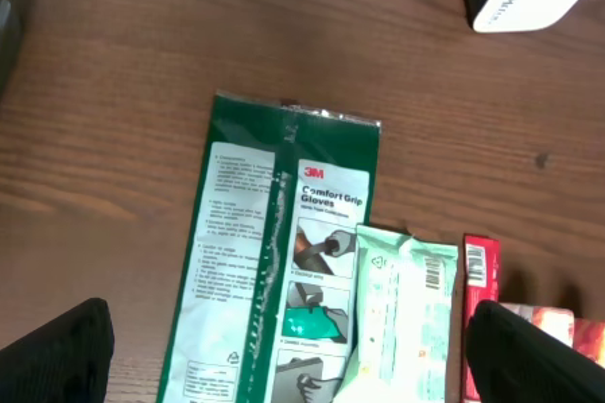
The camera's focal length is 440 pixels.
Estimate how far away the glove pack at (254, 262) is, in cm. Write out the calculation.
Physical size ≈ 12.8 cm
Edges: (187, 250), (356, 282)
Size in the image = √((356 - 187)² + (282 - 250)²) = 172 px
Distance = focal length × physical size / size in the image = 440 × 12.8 / 172 = 32.7 cm
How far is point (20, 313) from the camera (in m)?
0.31
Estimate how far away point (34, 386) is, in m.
0.07
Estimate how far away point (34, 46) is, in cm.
35.3
